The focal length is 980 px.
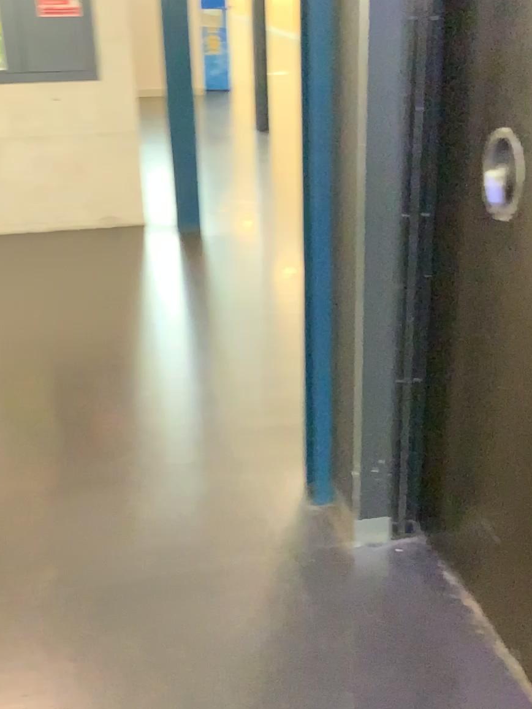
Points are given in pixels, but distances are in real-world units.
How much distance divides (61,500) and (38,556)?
0.30 meters

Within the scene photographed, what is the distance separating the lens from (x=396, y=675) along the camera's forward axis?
2.24m

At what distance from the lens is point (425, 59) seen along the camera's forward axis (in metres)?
2.32

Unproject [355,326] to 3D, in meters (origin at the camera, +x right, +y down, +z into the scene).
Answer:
(0.24, -0.07, 2.56)

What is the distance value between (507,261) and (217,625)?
1.14 m

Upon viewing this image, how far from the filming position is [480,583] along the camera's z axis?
94.4 inches

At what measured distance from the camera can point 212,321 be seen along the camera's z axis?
173 inches

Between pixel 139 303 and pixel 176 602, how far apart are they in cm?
232

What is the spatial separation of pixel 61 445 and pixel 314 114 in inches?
60.7

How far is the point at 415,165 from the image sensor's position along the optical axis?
2.42 metres

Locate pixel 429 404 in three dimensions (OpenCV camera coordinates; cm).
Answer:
(45, 14, 266)

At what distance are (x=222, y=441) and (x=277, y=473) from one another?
0.30 metres

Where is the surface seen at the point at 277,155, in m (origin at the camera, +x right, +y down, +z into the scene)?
(0.03, -0.53, 2.67)

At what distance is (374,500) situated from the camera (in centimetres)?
275

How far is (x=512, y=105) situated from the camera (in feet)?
6.70

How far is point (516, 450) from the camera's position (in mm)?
2152

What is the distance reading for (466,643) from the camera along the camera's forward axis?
234 centimetres
